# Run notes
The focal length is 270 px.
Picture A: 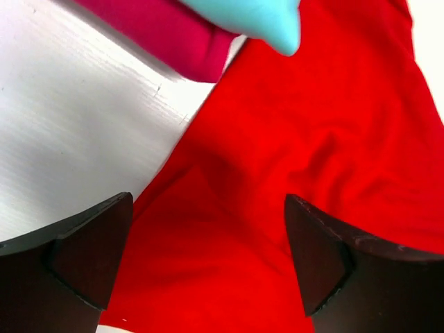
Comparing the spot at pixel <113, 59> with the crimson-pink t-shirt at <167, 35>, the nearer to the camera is the crimson-pink t-shirt at <167, 35>.
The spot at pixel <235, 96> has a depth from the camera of 18.9 cm.
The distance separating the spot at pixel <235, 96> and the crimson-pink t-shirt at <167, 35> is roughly 7.6 cm.
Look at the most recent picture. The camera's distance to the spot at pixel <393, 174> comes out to 24.1 cm.
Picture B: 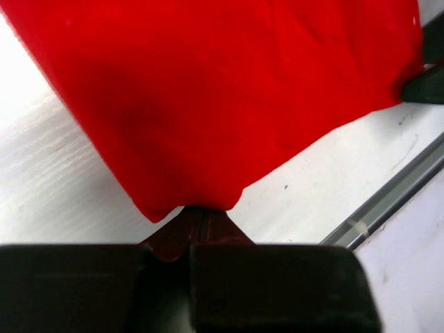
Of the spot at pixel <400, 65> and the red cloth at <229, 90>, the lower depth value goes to the red cloth at <229, 90>.
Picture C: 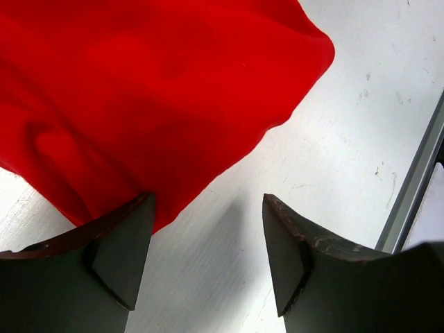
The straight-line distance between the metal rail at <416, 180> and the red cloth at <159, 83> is 28.3 cm.
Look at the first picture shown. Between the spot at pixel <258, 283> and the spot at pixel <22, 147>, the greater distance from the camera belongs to the spot at pixel <258, 283>.
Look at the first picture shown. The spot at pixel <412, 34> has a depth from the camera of 20.9 cm.
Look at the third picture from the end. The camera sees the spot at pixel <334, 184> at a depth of 22.8 cm.
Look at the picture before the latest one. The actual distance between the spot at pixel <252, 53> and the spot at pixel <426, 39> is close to 12.1 cm.
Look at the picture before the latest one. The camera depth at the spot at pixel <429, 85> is 14.3 cm.
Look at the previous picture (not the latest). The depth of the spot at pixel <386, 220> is 23.5 cm.
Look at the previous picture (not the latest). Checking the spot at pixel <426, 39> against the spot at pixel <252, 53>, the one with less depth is the spot at pixel <252, 53>.
